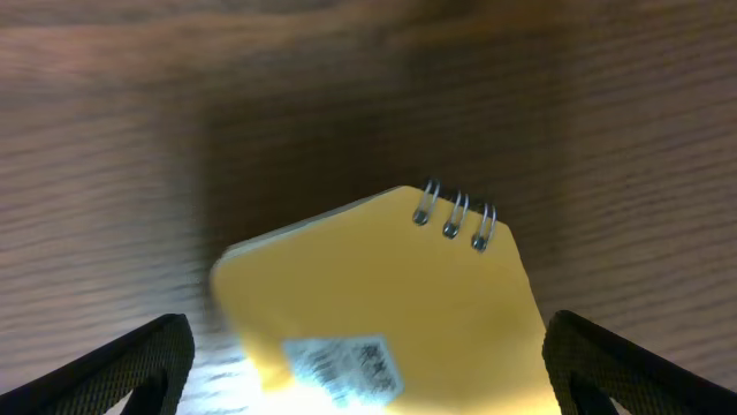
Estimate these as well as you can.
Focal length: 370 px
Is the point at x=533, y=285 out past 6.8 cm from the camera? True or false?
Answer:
true
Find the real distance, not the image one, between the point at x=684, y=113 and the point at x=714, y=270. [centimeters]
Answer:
5.3
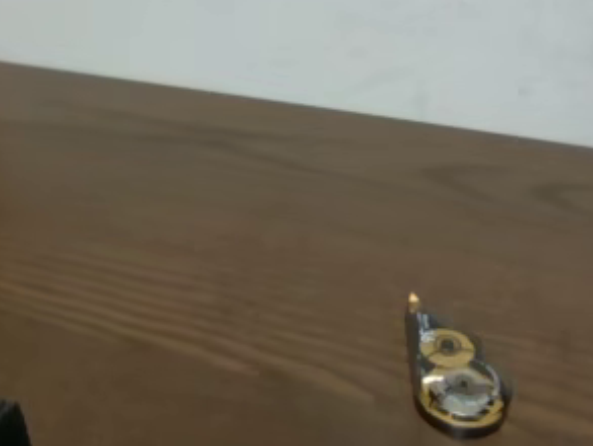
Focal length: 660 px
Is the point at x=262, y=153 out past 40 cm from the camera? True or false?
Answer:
true
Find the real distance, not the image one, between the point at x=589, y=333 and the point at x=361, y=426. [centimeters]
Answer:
15.4
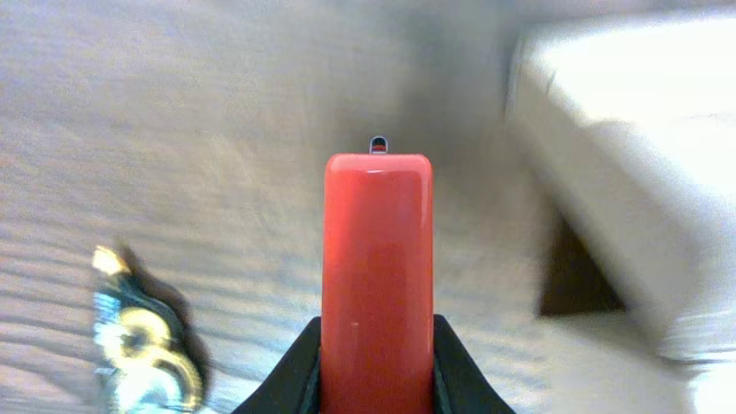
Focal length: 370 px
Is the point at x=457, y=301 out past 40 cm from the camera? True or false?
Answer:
false
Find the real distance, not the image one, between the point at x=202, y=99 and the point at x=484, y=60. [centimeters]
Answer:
15.9
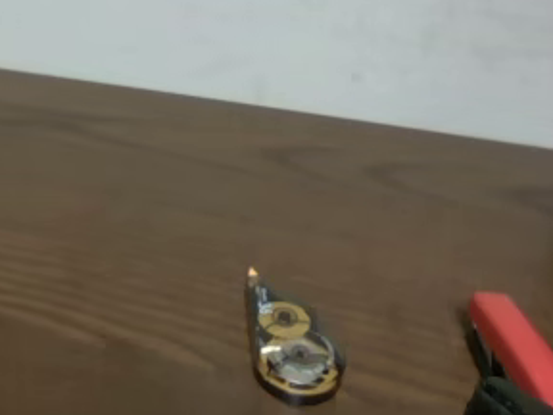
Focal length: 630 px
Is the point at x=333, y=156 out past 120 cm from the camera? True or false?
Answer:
false
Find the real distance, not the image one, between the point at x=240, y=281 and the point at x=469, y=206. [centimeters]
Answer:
21.2
